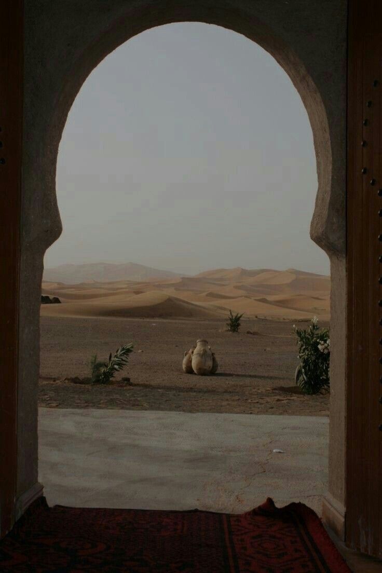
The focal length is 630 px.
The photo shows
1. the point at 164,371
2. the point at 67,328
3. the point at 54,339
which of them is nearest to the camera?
the point at 164,371

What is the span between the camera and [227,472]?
16.9 feet

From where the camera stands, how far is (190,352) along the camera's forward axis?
14.1 meters

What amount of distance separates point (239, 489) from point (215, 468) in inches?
19.0

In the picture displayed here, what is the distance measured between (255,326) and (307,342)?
57.3ft

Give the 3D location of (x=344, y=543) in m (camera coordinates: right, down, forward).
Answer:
(0.93, 1.55, 3.79)

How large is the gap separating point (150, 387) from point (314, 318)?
3341mm

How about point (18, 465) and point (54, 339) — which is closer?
point (18, 465)

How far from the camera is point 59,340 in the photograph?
792 inches

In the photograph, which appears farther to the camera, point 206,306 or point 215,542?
point 206,306

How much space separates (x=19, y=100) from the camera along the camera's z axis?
3848 millimetres

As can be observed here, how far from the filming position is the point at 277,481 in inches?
196

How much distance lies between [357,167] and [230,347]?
16.0 m

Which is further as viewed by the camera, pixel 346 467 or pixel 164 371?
pixel 164 371

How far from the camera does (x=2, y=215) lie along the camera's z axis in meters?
3.71

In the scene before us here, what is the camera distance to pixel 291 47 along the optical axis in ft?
13.1

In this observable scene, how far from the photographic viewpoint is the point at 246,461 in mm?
5461

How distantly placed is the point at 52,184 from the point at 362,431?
2.48 meters

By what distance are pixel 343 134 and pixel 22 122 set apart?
201 centimetres

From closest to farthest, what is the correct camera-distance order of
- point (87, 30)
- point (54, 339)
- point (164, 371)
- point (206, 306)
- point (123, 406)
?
point (87, 30), point (123, 406), point (164, 371), point (54, 339), point (206, 306)

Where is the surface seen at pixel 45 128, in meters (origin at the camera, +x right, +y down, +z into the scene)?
(-0.92, -1.00, 3.98)

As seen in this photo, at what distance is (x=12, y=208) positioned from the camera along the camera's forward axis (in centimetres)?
376

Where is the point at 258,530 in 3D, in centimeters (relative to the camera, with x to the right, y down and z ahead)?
(42, 153, 391)
